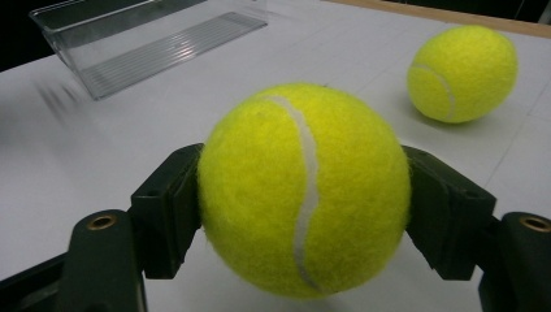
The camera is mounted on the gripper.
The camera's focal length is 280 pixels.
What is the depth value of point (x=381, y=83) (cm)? 26.3cm
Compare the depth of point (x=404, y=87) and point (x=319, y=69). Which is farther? point (x=319, y=69)
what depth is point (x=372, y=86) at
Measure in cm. 26.3cm
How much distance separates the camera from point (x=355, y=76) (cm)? 27.8cm
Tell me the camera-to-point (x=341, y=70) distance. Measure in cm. 28.8cm
